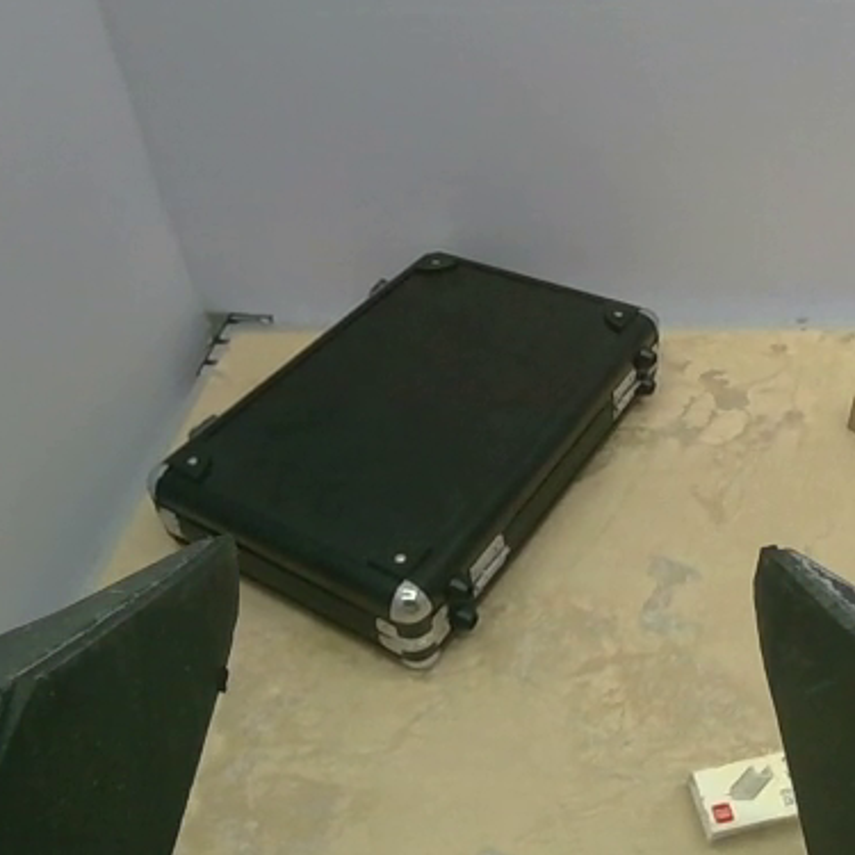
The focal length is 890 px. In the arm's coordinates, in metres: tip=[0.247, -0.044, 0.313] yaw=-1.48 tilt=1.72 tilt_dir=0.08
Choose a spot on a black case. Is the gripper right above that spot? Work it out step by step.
Black case: pixel (397, 463)
Where the gripper would land: below the image
Offset right in the image ≈ -0.091 m
Offset up in the image ≈ 0.283 m
Image right, in the arm's axes = (cos(yaw), sin(yaw)) = (cos(-1.48), sin(-1.48)) = (0.091, -0.996)
Image up, in the arm's axes = (-sin(yaw), cos(yaw)) = (0.996, 0.091)
Move = offset right × image right + offset up × image up = -0.091 × (0.091, -0.996) + 0.283 × (0.996, 0.091) = (0.274, 0.116) m
New position = tip + move = (0.247, -0.044) + (0.274, 0.116) = (0.521, 0.072) m
Distance to move = √(0.274² + 0.116²) = 0.298 m
Lined up (within 0.02 m)? 0.298 ≥ 0.02, so no
